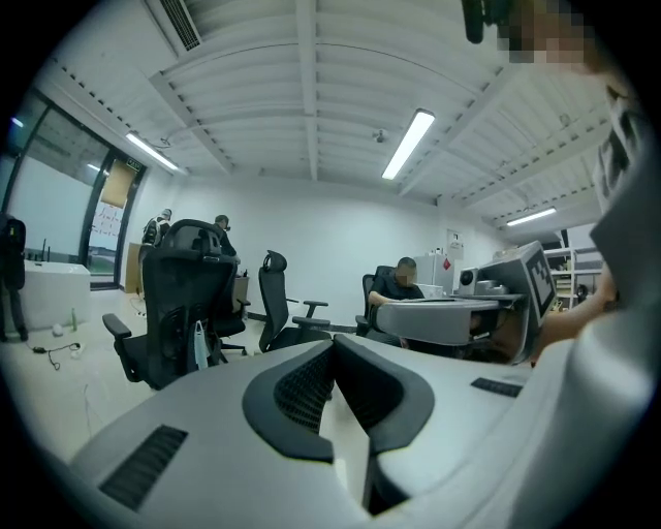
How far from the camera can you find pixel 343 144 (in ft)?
6.589

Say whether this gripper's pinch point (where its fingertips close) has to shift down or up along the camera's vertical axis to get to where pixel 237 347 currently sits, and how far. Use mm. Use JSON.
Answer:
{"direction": "down", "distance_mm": 880}

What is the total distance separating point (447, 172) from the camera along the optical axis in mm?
2099

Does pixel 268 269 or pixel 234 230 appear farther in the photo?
pixel 234 230

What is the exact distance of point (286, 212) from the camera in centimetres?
267.8

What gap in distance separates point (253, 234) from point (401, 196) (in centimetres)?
293.0

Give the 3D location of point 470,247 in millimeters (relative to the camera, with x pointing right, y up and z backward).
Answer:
(2998, 272, -2720)

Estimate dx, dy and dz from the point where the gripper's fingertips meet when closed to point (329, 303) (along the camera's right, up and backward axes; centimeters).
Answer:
(-4.9, -69.2, -250.3)

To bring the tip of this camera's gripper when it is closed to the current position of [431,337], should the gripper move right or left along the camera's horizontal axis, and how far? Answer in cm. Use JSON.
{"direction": "right", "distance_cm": 6.4}

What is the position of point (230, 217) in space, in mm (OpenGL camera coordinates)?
(-1930, 810, -2598)

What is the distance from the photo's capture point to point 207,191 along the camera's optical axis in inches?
102.38

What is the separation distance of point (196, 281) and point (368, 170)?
2.919m

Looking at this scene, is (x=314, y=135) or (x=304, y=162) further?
(x=304, y=162)

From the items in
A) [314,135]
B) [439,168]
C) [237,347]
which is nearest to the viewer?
[237,347]

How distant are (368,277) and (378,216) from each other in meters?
1.619

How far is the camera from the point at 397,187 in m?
2.860

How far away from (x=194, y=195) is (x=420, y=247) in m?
4.843

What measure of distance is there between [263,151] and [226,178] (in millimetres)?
1112

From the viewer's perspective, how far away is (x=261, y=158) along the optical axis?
96.16 inches

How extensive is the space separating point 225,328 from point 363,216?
8.544 ft

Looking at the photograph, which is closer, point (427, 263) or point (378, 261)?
point (427, 263)

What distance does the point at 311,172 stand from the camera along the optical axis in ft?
8.236

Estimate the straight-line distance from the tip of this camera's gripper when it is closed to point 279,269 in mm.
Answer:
1295

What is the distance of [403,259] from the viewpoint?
1359 millimetres

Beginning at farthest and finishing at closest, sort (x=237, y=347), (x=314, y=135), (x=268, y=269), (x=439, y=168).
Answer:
1. (x=439, y=168)
2. (x=314, y=135)
3. (x=237, y=347)
4. (x=268, y=269)

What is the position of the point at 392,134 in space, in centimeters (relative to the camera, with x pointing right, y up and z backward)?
(81.1, 167.8, -167.0)

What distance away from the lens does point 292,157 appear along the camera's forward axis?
240.7 centimetres
